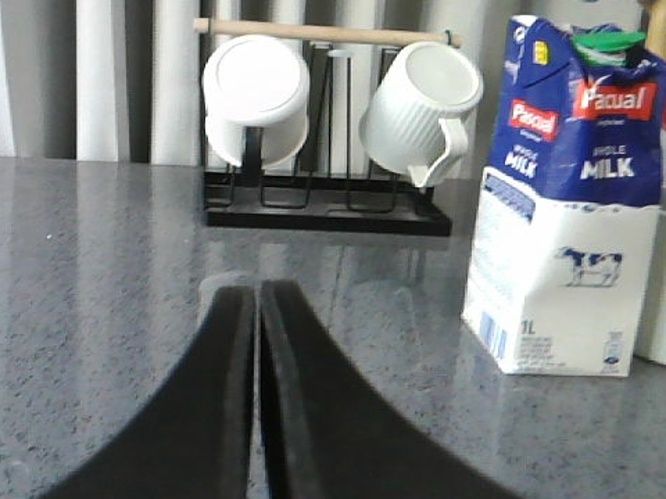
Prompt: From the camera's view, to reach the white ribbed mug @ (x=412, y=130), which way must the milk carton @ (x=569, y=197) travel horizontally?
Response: left

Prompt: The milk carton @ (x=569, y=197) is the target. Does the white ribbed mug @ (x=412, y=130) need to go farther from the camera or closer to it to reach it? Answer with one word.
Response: closer

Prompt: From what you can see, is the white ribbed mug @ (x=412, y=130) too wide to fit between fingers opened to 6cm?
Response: yes

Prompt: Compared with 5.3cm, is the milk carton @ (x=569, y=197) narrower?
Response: no

